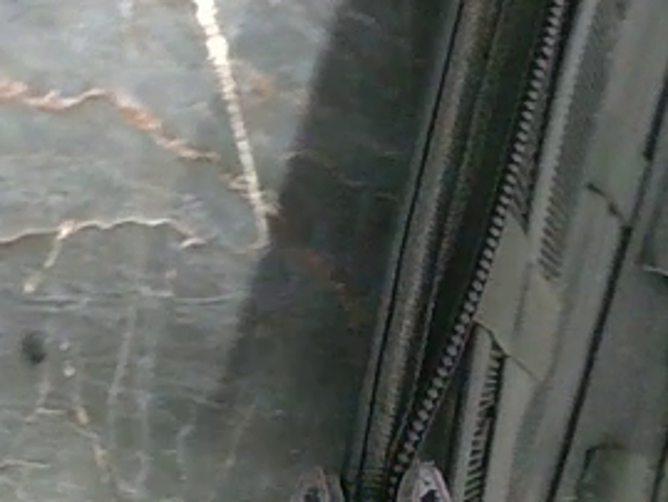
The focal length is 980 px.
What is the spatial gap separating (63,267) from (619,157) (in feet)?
0.475

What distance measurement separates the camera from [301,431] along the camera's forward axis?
0.189 m

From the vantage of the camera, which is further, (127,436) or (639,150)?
(639,150)

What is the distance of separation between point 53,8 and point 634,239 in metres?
0.161

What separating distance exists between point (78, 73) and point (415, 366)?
0.217 ft

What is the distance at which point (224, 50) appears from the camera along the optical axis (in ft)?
0.547

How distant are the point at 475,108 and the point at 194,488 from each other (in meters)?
0.082

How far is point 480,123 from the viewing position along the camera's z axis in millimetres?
169

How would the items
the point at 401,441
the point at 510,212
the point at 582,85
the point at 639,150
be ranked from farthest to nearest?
the point at 639,150
the point at 582,85
the point at 510,212
the point at 401,441

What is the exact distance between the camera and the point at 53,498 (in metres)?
0.153

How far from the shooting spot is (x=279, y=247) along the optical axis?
0.590 feet

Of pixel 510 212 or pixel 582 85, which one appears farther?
pixel 582 85

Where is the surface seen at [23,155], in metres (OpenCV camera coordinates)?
(-0.044, -0.013, 0.144)

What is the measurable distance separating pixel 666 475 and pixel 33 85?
218mm

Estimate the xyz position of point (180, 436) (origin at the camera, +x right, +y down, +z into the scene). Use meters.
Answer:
(-0.027, 0.032, 0.169)

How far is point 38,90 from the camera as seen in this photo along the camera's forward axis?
0.145 m

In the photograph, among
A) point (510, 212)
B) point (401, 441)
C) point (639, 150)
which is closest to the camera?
point (401, 441)

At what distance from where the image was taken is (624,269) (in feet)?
0.820

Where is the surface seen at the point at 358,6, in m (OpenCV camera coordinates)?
(0.005, -0.045, 0.186)

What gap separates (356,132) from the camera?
0.623 ft

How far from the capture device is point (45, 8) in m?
0.145

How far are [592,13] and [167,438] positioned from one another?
0.128 metres

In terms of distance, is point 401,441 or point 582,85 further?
point 582,85
